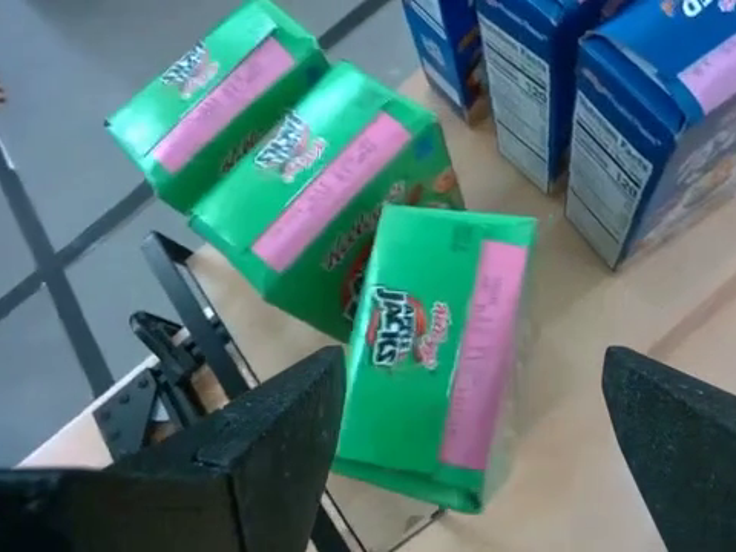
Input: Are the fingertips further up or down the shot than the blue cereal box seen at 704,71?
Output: down
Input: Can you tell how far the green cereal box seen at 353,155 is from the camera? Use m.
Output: 0.141
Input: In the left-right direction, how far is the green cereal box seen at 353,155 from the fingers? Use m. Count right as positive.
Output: -0.032
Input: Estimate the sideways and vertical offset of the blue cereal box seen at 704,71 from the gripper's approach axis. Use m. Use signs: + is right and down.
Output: 0.059, -0.063
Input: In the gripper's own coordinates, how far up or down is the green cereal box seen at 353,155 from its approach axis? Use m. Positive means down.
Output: -0.041
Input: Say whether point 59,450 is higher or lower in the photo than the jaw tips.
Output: lower
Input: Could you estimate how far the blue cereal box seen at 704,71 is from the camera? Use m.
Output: 0.125
